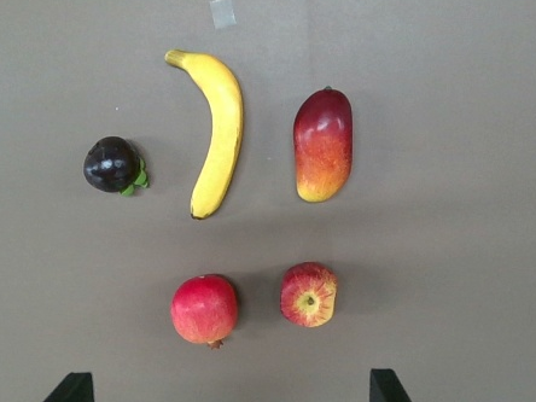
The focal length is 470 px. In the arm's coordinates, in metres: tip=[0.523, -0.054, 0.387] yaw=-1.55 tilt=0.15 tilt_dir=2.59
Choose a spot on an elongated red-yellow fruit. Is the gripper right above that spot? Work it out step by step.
Elongated red-yellow fruit: pixel (324, 120)
Where the gripper would land: (283, 185)
Error right in the picture ~ 0.045 m
Error up in the picture ~ 0.076 m
Picture right, in the arm's axes = (cos(yaw), sin(yaw)) = (cos(-1.55), sin(-1.55)) = (0.021, -1.000)
Picture up, in the arm's axes = (-sin(yaw), cos(yaw)) = (1.000, 0.021)
Move = error right * picture right + error up * picture up = 0.045 * (0.021, -1.000) + 0.076 * (1.000, 0.021) = (0.077, -0.043) m
Target = tip + move = (0.523, -0.054) + (0.077, -0.043) = (0.600, -0.097) m
Distance to move = sqrt(0.077**2 + (-0.043)**2) = 0.088 m
Lined up (within 0.02 m)? 0.088 >= 0.02, so no
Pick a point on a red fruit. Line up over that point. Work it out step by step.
Red fruit: pixel (203, 308)
Where the gripper would land: (283, 185)
Error right in the picture ~ -0.088 m
Error up in the picture ~ -0.128 m
Picture right, in the arm's axes = (cos(yaw), sin(yaw)) = (cos(-1.55), sin(-1.55)) = (0.021, -1.000)
Picture up, in the arm's axes = (-sin(yaw), cos(yaw)) = (1.000, 0.021)
Move = error right * picture right + error up * picture up = -0.088 * (0.021, -1.000) + (-0.128) * (1.000, 0.021) = (-0.130, 0.085) m
Target = tip + move = (0.523, -0.054) + (-0.130, 0.085) = (0.393, 0.031) m
Distance to move = sqrt((-0.130)**2 + 0.085**2) = 0.155 m
Lined up to begin with (within 0.02 m)? 0.155 >= 0.02, so no
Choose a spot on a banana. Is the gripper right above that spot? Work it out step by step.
Banana: pixel (210, 75)
Where the gripper would land: (283, 185)
Error right in the picture ~ -0.074 m
Error up in the picture ~ 0.125 m
Picture right, in the arm's axes = (cos(yaw), sin(yaw)) = (cos(-1.55), sin(-1.55)) = (0.021, -1.000)
Picture up, in the arm's axes = (-sin(yaw), cos(yaw)) = (1.000, 0.021)
Move = error right * picture right + error up * picture up = -0.074 * (0.021, -1.000) + 0.125 * (1.000, 0.021) = (0.123, 0.077) m
Target = tip + move = (0.523, -0.054) + (0.123, 0.077) = (0.646, 0.023) m
Distance to move = sqrt(0.123**2 + 0.077**2) = 0.145 m
Lined up (within 0.02 m)? 0.145 >= 0.02, so no
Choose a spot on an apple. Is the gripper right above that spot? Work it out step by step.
Apple: pixel (307, 298)
Where the gripper would land: (283, 185)
Error right in the picture ~ 0.028 m
Error up in the picture ~ -0.117 m
Picture right, in the arm's axes = (cos(yaw), sin(yaw)) = (cos(-1.55), sin(-1.55)) = (0.021, -1.000)
Picture up, in the arm's axes = (-sin(yaw), cos(yaw)) = (1.000, 0.021)
Move = error right * picture right + error up * picture up = 0.028 * (0.021, -1.000) + (-0.117) * (1.000, 0.021) = (-0.116, -0.030) m
Target = tip + move = (0.523, -0.054) + (-0.116, -0.030) = (0.407, -0.084) m
Distance to move = sqrt((-0.116)**2 + (-0.030)**2) = 0.120 m
Lined up (within 0.02 m)? 0.120 >= 0.02, so no
